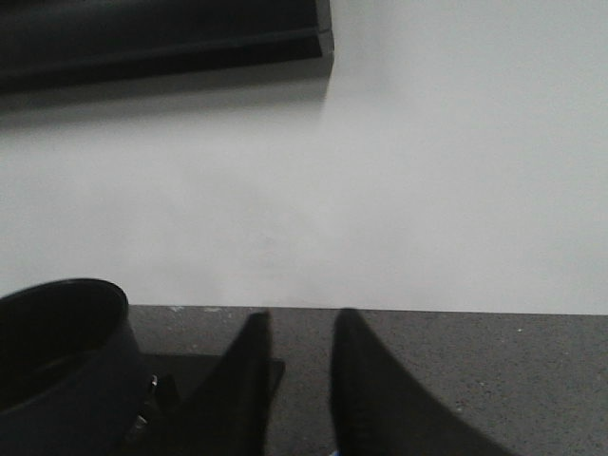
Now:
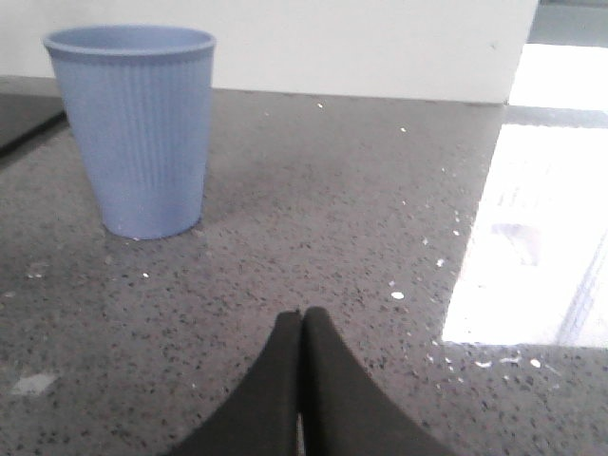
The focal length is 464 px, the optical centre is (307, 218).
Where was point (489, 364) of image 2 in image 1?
out of view
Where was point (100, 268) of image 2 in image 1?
out of view
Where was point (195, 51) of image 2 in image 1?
out of view
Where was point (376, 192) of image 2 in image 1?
out of view
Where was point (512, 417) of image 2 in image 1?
out of view
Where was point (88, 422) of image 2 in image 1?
out of view
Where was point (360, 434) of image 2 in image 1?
on the gripper
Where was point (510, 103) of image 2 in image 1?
out of view
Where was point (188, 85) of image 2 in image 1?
out of view
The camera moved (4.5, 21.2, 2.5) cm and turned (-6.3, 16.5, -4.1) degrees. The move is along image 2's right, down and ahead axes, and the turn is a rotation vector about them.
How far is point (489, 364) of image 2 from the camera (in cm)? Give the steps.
Match in image 1: out of view, so can't triangulate
Depth by eye ~ 20.1 cm
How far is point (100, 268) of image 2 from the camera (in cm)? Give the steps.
Match in image 1: out of view, so can't triangulate
Depth by eye ~ 24.2 cm
